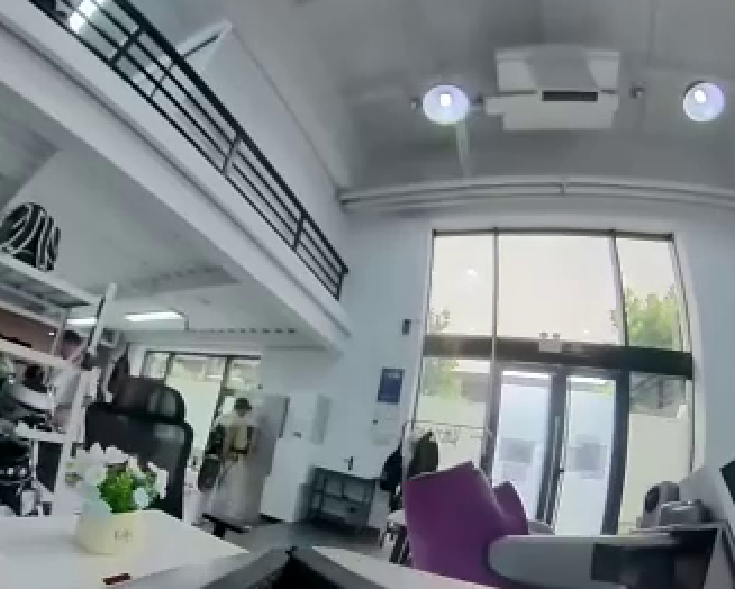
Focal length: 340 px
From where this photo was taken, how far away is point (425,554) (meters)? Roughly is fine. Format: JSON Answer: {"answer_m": 0.2}
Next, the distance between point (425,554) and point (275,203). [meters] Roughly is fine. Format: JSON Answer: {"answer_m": 3.8}
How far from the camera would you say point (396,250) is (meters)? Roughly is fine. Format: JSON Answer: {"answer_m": 5.1}
